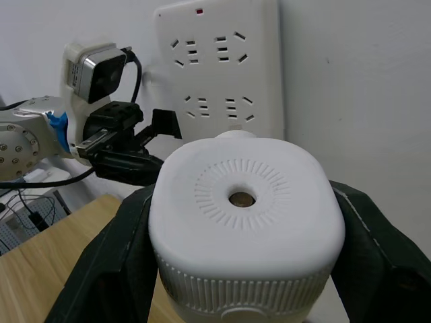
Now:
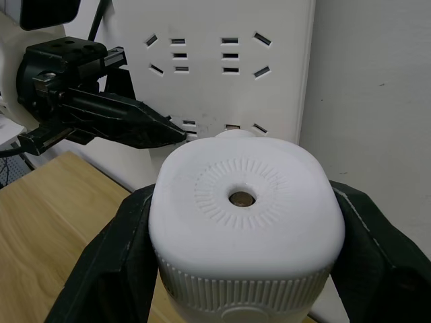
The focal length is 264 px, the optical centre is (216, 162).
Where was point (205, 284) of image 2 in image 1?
on the gripper
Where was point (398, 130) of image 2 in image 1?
[356, 158]
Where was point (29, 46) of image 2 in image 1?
[91, 112]
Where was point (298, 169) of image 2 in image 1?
moved
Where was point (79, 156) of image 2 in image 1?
[117, 198]
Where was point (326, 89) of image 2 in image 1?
[300, 130]
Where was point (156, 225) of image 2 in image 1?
on the gripper
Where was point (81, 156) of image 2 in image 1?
[119, 198]
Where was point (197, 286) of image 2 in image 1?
on the gripper
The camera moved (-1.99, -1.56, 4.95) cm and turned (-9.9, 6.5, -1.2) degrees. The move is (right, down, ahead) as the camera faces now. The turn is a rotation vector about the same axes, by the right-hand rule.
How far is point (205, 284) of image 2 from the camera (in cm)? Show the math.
Match in image 1: it moves with the camera, so can't triangulate
Depth ≈ 6.4 cm
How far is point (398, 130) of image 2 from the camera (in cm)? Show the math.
Match in image 1: (356, 158)
Lens distortion: small
Corrected for the turn = (356, 158) rotated by (9.9, -6.5, 1.2) degrees = (322, 116)
Parallax in x = 322 - 398 = -76 px
Pixels from centre = 322 - 216 = 106 px
Depth = (focal length × move right - pixels from centre × move ahead) / parallax = (264 × (-1.99) - 106 × 4.95) / (-76) = (-525.36 - 524.7) / (-76) = -1050.06 / (-76) = 13.8 cm
